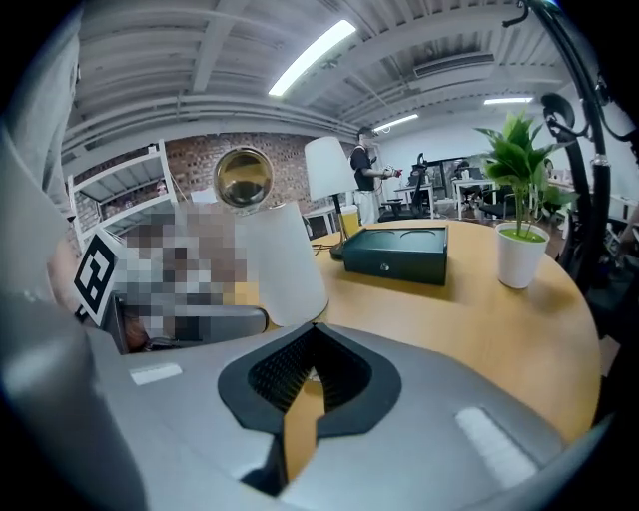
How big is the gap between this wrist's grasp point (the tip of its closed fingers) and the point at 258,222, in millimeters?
165

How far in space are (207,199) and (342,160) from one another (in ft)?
6.724

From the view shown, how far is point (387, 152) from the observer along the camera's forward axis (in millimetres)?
4116

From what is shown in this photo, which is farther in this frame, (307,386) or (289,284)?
(289,284)

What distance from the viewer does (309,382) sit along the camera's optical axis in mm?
165

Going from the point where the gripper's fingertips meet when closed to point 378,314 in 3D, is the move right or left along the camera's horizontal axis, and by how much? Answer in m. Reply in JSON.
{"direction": "right", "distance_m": 0.116}

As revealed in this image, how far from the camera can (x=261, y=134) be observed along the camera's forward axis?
6.956 feet

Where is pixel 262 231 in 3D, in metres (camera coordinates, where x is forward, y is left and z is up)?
(0.219, 0.083, 0.029)

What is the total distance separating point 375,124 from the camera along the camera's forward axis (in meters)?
3.790

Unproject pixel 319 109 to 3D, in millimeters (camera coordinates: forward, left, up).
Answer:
(2549, -57, 3033)

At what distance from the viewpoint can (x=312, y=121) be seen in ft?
7.932

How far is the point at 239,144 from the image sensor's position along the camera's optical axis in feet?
6.214

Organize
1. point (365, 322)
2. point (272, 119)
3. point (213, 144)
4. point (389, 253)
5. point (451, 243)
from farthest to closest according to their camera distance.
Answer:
1. point (272, 119)
2. point (213, 144)
3. point (451, 243)
4. point (389, 253)
5. point (365, 322)

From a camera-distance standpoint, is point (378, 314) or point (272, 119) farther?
point (272, 119)

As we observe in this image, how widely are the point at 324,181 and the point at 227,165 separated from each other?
0.839ft

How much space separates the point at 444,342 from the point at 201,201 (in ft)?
7.821

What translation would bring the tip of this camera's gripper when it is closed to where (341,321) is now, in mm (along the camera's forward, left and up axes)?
(151, -51, -76)

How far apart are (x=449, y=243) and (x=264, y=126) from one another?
305.8 centimetres

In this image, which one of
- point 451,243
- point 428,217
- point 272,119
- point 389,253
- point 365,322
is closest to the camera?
point 365,322

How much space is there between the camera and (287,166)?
99.97 inches

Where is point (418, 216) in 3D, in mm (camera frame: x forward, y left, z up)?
(1712, -1304, 442)

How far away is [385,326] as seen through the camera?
219mm

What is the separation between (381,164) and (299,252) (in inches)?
217.02

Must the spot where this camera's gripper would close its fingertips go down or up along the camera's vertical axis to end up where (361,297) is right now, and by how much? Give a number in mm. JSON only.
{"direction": "down", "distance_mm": 46}

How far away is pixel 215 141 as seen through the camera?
1.642 metres

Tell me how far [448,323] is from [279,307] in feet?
0.936

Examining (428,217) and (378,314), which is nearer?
(378,314)
